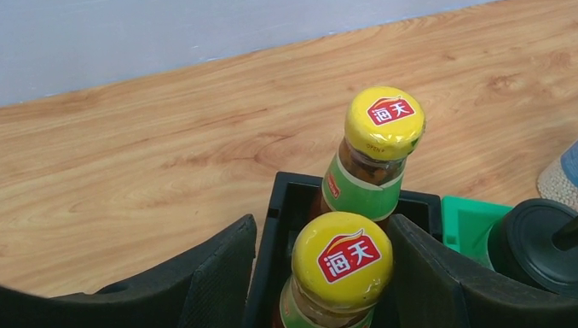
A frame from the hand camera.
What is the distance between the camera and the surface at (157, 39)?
It's about 405 millimeters away.
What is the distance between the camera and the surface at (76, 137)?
It's about 382 millimeters away.
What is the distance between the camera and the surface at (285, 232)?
It's about 256 millimeters away.
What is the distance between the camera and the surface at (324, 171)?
It's about 363 millimeters away.
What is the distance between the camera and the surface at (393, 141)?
It's about 141 millimeters away.
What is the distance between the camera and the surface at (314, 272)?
It's about 109 millimeters away.
